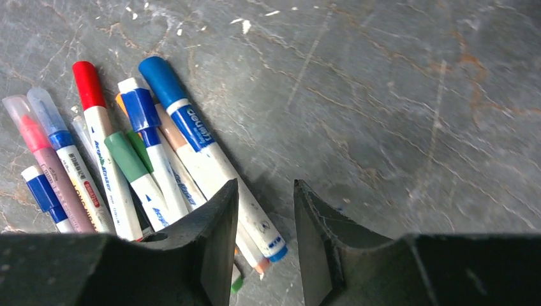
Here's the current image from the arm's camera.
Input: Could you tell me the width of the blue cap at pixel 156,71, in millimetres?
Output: 17
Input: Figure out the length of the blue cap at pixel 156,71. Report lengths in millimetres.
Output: 31
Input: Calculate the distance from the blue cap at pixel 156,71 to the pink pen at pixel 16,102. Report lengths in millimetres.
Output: 100
